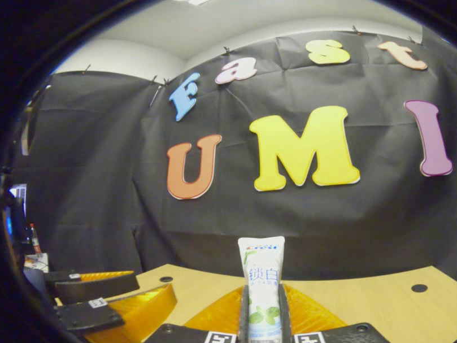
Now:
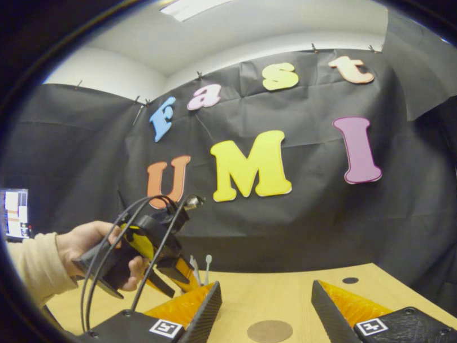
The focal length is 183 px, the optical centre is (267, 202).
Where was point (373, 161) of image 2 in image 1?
[445, 152]
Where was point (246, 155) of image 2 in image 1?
[298, 133]
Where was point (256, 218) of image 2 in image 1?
[313, 213]
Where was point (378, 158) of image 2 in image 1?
[448, 149]
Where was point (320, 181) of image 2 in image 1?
[393, 171]
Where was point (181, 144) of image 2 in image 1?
[209, 122]
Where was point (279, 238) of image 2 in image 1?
[341, 240]
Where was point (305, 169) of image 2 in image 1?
[374, 155]
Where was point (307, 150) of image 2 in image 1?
[374, 132]
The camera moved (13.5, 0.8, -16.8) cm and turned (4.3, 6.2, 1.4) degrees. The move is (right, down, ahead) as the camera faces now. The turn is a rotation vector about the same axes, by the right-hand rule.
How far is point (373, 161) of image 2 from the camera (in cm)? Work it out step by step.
In image 1: (445, 152)
Lens distortion: too large to triangulate
Depth by eye ≈ 59.1 cm
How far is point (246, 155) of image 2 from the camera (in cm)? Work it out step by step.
In image 1: (298, 133)
Lens distortion: too large to triangulate
Depth by eye ≈ 80.3 cm
